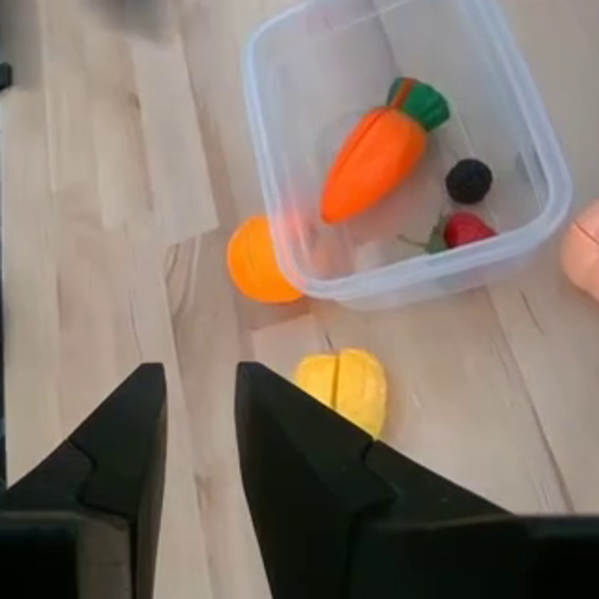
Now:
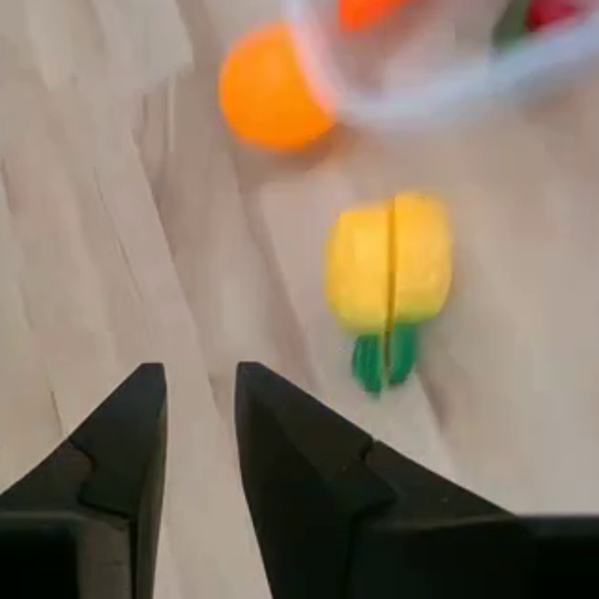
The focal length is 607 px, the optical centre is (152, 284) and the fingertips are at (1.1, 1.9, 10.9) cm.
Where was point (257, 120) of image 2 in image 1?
[253, 281]
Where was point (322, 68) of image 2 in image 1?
[292, 254]
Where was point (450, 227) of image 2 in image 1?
[383, 378]
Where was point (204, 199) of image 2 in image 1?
[211, 333]
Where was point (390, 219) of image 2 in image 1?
[336, 367]
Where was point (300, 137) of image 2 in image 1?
[282, 299]
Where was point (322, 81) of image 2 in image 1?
[290, 264]
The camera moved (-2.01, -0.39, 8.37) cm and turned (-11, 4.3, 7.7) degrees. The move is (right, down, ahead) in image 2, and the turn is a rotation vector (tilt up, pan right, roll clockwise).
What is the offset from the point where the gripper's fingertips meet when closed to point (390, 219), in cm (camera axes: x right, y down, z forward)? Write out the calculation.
In image 1: (336, 367)
Lens distortion: small
Corrected for the turn = (336, 367) rotated by (11, -4.3, -7.7) degrees = (288, 228)
Shift in x = 288 - 390 = -102 px
Pixels from centre = 288 - 152 = 136 px
Depth = (focal length * move right - pixels from centre * move ahead) / shift = (607 * (-2.01) - 136 * 8.37) / (-102) = (-1220.07 - 1138.32) / (-102) = -2358.39 / (-102) = 23.1 cm
Right of the camera = (x - centre x) * depth / focal length = (390 - 152) * 23.1 / 607 = 9.1 cm
Down from the camera = (y - centre y) * depth / focal length = (219 - 284) * 23.1 / 607 = -2.5 cm
Offset = (right, down, depth) - fingertips = (9.1, -2.5, 23.1) - (1.1, 1.9, 10.9) = (8.0, -4.4, 12.2) cm
Between the fingers? no
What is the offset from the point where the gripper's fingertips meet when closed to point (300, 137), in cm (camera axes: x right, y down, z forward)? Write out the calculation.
In image 1: (282, 299)
Lens distortion: small
Corrected for the turn = (282, 299) rotated by (11, -4.3, -7.7) degrees = (230, 168)
Shift in x = 230 - 300 = -70 px
Pixels from centre = 230 - 152 = 78 px
Depth = (focal length * move right - pixels from centre * move ahead) / shift = (607 * (-2.01) - 78 * 8.37) / (-70) = (-1220.07 - 652.86) / (-70) = -1872.93 / (-70) = 26.8 cm
Right of the camera = (x - centre x) * depth / focal length = (300 - 152) * 26.8 / 607 = 6.5 cm
Down from the camera = (y - centre y) * depth / focal length = (137 - 284) * 26.8 / 607 = -6.5 cm
Offset = (right, down, depth) - fingertips = (6.5, -6.5, 26.8) - (1.1, 1.9, 10.9) = (5.4, -8.4, 15.9) cm
Between the fingers? no
